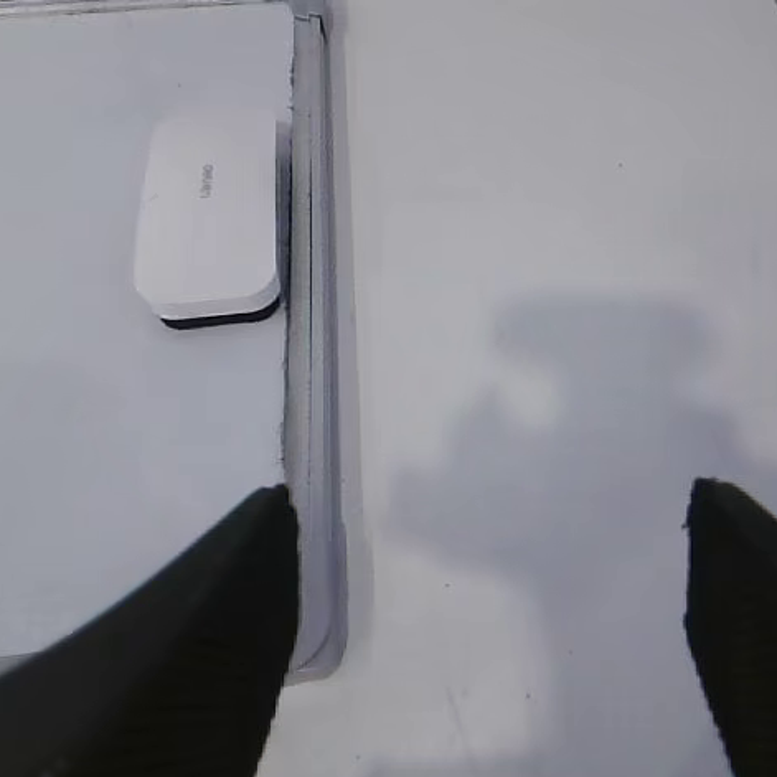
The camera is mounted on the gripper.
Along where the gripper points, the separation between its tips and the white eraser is 10.6 inches.
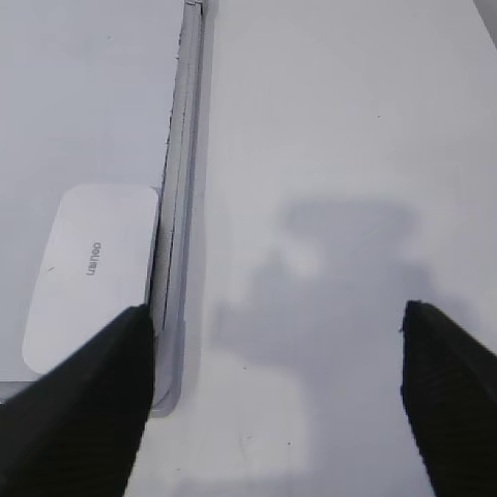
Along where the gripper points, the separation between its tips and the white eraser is 6.3 inches.
